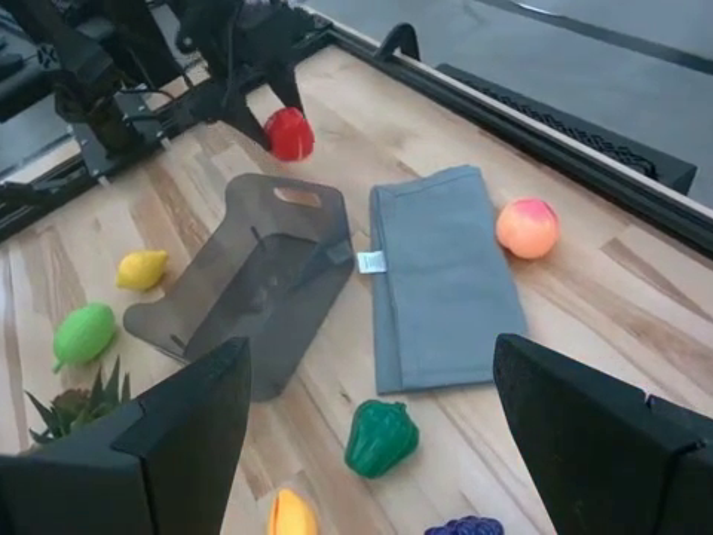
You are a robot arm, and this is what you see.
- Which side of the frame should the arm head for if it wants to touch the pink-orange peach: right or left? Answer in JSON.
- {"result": "right"}
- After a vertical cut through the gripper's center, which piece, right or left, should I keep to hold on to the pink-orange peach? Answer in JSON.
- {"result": "right"}
